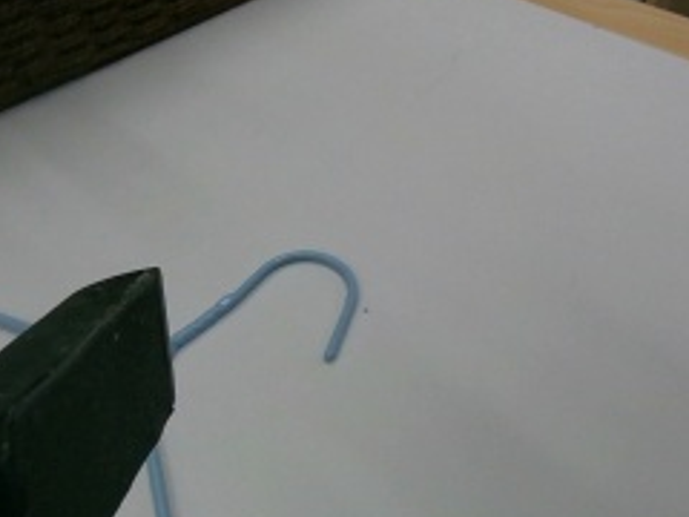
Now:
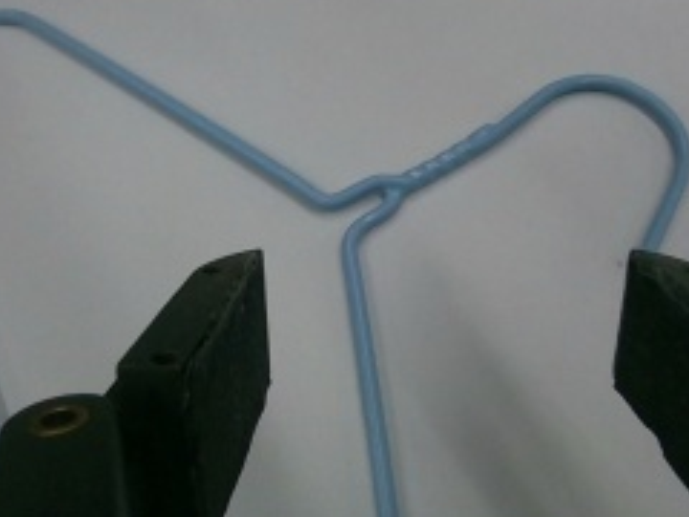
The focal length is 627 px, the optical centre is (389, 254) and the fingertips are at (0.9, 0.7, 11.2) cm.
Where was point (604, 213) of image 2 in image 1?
[308, 335]
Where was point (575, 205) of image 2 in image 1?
[287, 333]
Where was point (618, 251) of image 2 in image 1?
[318, 357]
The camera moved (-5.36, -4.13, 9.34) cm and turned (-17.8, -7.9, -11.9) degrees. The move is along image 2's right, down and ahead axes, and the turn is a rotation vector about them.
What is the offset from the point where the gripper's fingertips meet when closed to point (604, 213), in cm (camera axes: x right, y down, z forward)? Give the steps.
Same point in image 1: (308, 335)
Lens distortion: small
Without the rotation = (308, 335) rotated by (17.8, 7.9, 11.9) degrees = (400, 130)
Parallax in x = 400 - 604 = -204 px
Pixels from centre = 400 - 389 = 11 px
Depth = (focal length * move right - pixels from centre * move ahead) / parallax = (627 * (-5.36) - 11 * 9.34) / (-204) = (-3360.72 - 102.74) / (-204) = -3463.46 / (-204) = 17.0 cm
Right of the camera = (x - centre x) * depth / focal length = (604 - 389) * 17.0 / 627 = 5.8 cm
Down from the camera = (y - centre y) * depth / focal length = (213 - 254) * 17.0 / 627 = -1.1 cm
From the fingertips = (right, down, depth) - fingertips = (5.8, -1.1, 17.0) - (0.9, 0.7, 11.2) = (4.9, -1.8, 5.8) cm
Between the fingers? no
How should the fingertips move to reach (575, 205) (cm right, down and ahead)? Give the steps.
Same point in image 1: (287, 333)
Lens distortion: small
Without the rotation = (287, 333) rotated by (17.8, 7.9, 11.9) degrees = (380, 124)
Parallax in x = 380 - 575 = -195 px
Pixels from centre = 380 - 389 = -9 px
Depth = (focal length * move right - pixels from centre * move ahead) / parallax = (627 * (-5.36) - (-9) * 9.34) / (-195) = (-3360.72 - (-84.06)) / (-195) = -3276.66 / (-195) = 16.8 cm
Right of the camera = (x - centre x) * depth / focal length = (575 - 389) * 16.8 / 627 = 5.0 cm
Down from the camera = (y - centre y) * depth / focal length = (205 - 254) * 16.8 / 627 = -1.3 cm
From the fingertips = (right, down, depth) - fingertips = (5.0, -1.3, 16.8) - (0.9, 0.7, 11.2) = (4.1, -2.0, 5.6) cm
Between the fingers? no
